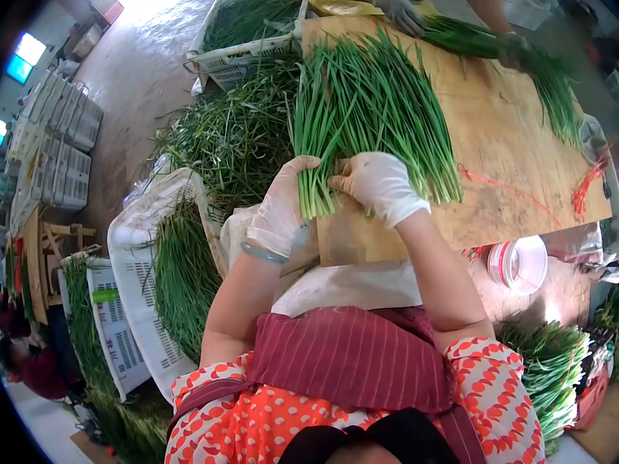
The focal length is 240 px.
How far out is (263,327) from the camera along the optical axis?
9.94 inches

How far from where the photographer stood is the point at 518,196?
1.048 ft

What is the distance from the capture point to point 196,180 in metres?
0.563

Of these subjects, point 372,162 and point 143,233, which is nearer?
point 372,162

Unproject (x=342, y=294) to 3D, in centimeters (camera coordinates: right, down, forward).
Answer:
(4.9, 9.4, 34.6)

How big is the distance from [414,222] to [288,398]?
22.0 centimetres

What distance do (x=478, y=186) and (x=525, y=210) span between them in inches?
4.91

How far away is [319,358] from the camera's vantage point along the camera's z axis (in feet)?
0.657

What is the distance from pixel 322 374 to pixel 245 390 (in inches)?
3.12

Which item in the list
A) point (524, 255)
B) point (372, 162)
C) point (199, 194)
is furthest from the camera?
point (524, 255)

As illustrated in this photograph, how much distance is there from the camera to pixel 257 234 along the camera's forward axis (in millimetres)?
300

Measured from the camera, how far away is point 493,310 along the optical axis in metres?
0.699

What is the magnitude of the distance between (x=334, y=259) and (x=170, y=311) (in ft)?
2.195

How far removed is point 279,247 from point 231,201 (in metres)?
0.388

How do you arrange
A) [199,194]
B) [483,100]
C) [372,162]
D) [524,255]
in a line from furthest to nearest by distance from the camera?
1. [524,255]
2. [199,194]
3. [483,100]
4. [372,162]

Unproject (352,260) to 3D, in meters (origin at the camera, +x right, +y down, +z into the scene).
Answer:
(0.066, 0.044, 0.360)

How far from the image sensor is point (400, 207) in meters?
0.237

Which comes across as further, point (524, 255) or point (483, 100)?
point (524, 255)

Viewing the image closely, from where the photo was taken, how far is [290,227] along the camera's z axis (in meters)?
0.312

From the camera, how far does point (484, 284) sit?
0.722 metres

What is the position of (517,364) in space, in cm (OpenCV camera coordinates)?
(21.6, 14.5, 14.8)

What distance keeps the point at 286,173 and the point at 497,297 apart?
94.6 cm
